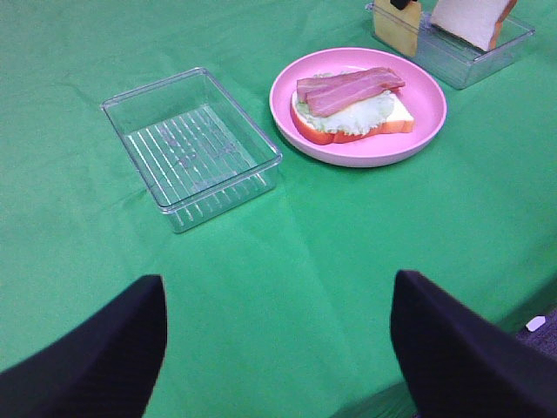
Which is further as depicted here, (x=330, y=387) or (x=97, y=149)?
(x=97, y=149)

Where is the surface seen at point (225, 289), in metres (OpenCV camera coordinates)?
(-0.047, 0.091, 0.395)

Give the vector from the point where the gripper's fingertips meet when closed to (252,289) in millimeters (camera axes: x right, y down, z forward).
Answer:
(-22, 60, 274)

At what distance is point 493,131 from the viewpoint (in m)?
0.525

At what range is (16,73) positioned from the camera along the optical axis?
2.048 feet

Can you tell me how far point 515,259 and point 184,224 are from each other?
324 mm

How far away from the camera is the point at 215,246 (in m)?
0.426

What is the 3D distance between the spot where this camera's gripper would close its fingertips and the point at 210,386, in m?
0.258

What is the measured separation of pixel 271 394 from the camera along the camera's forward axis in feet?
1.104

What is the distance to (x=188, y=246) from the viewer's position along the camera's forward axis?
1.396 ft

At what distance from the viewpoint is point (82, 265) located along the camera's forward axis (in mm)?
414

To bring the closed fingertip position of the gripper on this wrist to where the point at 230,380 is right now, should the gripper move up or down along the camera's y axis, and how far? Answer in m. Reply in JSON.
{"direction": "down", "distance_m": 0.119}

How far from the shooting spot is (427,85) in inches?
21.39

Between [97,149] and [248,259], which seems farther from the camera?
[97,149]

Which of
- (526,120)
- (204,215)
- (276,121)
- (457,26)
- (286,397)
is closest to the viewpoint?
(286,397)

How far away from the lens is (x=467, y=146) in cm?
50.9

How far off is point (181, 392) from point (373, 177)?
0.289 m

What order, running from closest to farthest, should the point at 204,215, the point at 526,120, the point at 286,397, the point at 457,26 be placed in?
1. the point at 286,397
2. the point at 204,215
3. the point at 526,120
4. the point at 457,26

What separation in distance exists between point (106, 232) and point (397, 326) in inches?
15.05

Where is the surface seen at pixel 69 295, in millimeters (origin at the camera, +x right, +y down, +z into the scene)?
(-189, 96, 394)

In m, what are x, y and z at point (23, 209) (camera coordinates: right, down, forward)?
(-0.269, 0.021, 0.460)

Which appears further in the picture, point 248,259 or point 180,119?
point 180,119

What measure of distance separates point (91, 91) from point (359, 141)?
0.370m

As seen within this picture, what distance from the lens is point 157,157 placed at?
1.663ft

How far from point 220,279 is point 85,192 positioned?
0.191 meters

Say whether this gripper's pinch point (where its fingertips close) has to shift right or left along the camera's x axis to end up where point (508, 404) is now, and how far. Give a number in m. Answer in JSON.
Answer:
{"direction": "right", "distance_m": 0.035}
